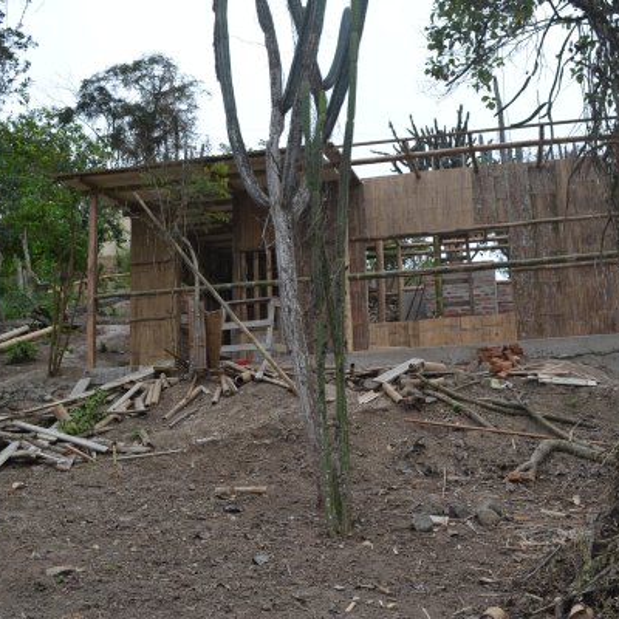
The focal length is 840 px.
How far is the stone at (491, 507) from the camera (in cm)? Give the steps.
Opposite edges: (475, 511), (503, 511)
Real size ≈ 24.0 cm
Size in pixels = 503 - 475 = 28 px
Depth = focal length · real size / size in pixels = 840 · 24.0 / 28 = 720.0 cm
